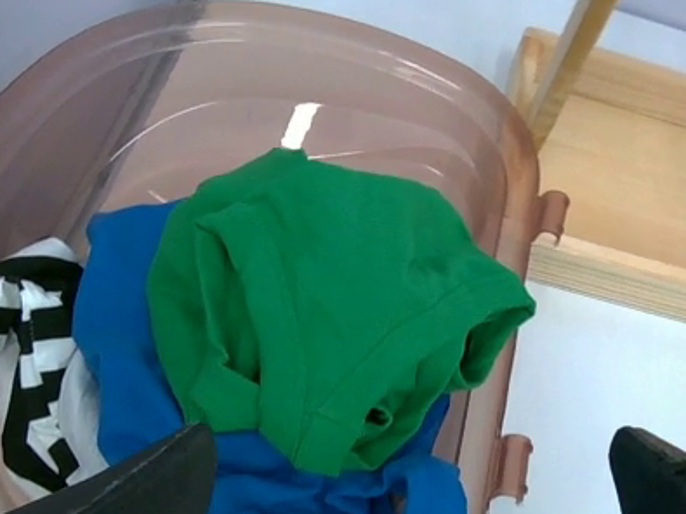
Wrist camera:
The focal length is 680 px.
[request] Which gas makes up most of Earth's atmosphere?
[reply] Nitrogen
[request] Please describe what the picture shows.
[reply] A gripper is above a translucent pinkish-brown bin holding green, blue and black-and-white fabric items, with a light wooden object beside it on a white surface.
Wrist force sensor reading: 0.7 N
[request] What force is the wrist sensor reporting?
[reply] 0.7 N
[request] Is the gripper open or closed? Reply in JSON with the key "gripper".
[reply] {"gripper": "open"}
[request] How far left or right of the fingertips is the pink basket seen at [393, 72]? A rough figure will do.
[reply] 3 cm to the left.
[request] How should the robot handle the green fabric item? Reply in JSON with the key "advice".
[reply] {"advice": "Pinch a raised fold of the cloth and lift slowly, checking that nothing beneath it comes up too."}
